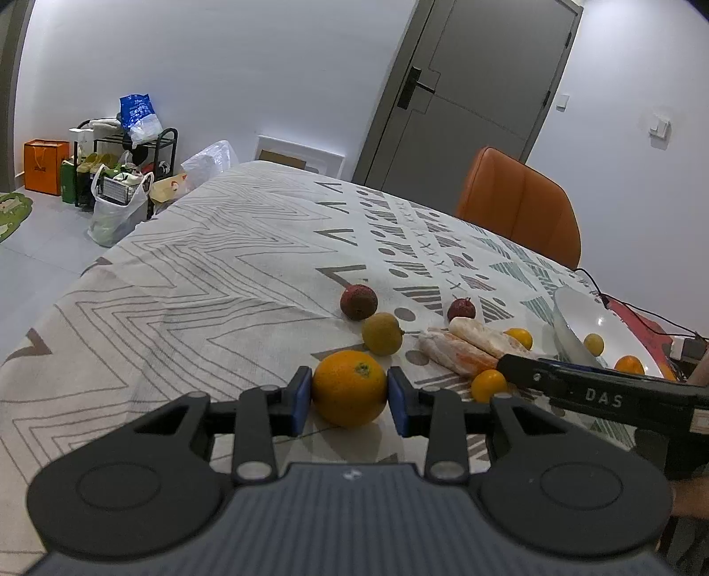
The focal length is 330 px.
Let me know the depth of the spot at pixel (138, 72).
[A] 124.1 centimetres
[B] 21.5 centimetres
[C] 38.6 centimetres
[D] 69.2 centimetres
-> [A]
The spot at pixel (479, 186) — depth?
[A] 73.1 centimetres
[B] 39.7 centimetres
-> [A]
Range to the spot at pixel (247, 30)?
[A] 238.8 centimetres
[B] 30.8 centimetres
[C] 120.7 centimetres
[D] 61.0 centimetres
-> [C]
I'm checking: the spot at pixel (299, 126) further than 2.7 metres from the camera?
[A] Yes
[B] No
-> [B]
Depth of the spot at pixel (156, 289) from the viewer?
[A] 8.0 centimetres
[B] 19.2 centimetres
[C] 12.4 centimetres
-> [B]
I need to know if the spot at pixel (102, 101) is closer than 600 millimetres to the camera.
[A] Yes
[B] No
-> [B]
